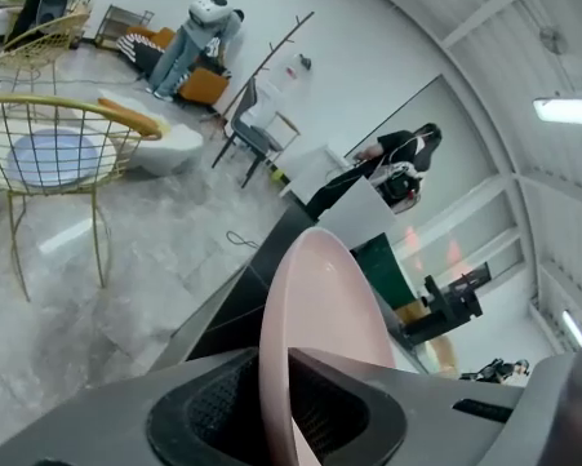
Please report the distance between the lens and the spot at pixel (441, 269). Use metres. Approx. 2.855 metres.
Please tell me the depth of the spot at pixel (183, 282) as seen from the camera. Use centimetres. Approx. 86.9 centimetres.
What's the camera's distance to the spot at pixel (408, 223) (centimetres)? Approx. 275.9 centimetres.
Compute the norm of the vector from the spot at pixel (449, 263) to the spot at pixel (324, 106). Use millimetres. Approx. 3041 millimetres.
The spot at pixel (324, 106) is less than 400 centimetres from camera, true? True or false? True.
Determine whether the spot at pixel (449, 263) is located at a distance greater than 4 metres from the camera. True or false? False.
